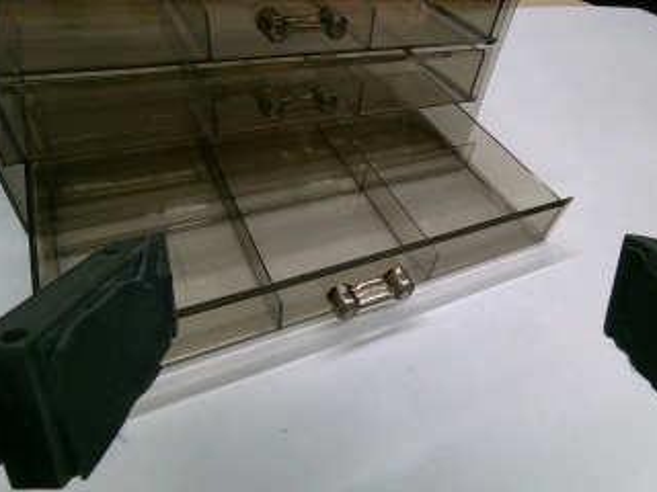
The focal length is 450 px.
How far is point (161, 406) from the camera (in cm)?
15.0
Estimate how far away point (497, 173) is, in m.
0.252
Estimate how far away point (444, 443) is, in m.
0.156
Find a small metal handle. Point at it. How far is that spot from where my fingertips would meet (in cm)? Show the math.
Where the fingertips would meet: pixel (399, 275), depth ≈ 11.4 cm
Small metal handle: pixel (370, 294), depth ≈ 17.6 cm
Ahead = object depth - fingertip depth = 17.6 - 11.4 = 6.2 cm
Right of the fingertips ≈ -0.6 cm
Down from the fingertips ≈ 1.1 cm
Straight-line distance = √(ahead² + right² + down²) = √(6.2² + (-0.6)² + 1.1²) = 6.3 cm
